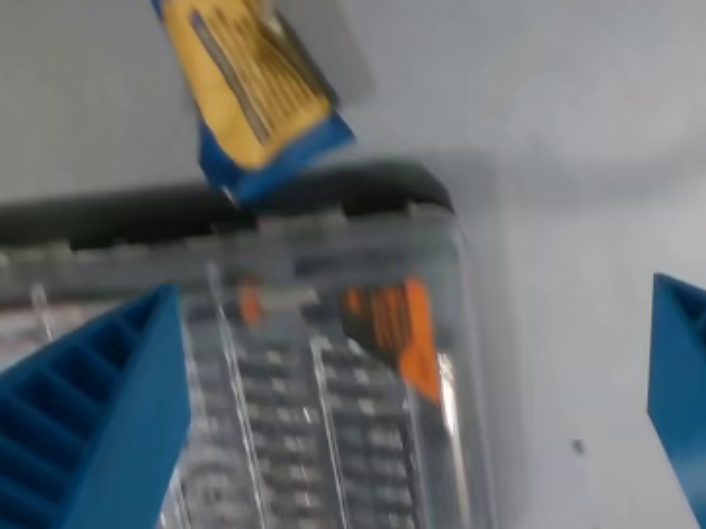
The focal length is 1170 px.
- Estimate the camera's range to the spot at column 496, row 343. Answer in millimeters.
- 366 mm
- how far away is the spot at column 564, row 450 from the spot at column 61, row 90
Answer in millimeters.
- 191 mm
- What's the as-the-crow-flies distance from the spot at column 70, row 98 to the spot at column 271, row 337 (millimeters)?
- 88 mm
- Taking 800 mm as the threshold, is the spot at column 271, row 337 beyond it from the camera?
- Nope
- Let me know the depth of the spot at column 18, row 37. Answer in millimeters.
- 337 mm
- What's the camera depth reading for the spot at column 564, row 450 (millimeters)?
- 380 mm
